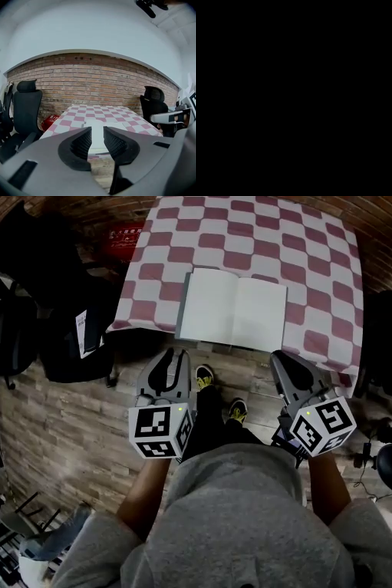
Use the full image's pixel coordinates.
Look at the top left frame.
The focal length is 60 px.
From where the picture was taken, the spot at pixel (x=100, y=56) is about 67.2 cm away.
From where the picture was taken, the red brick wall near (x=90, y=84) is about 73.7 cm away.
The spot at pixel (x=104, y=97) lies at roughly 78.9 cm from the camera.
Along the camera's viewing axis, the spot at pixel (x=53, y=97) is 72.0 cm out.
From the lens, the spot at pixel (x=104, y=76) is about 73.0 cm away.
Seen from the camera, the spot at pixel (x=101, y=85) lies at a depth of 75.4 cm.
The actual distance between the spot at pixel (x=142, y=59) and the red brick wall near (x=90, y=84) is close to 80.9 cm.
The estimated depth of the spot at pixel (x=142, y=59) from the camera is 60.2 cm.
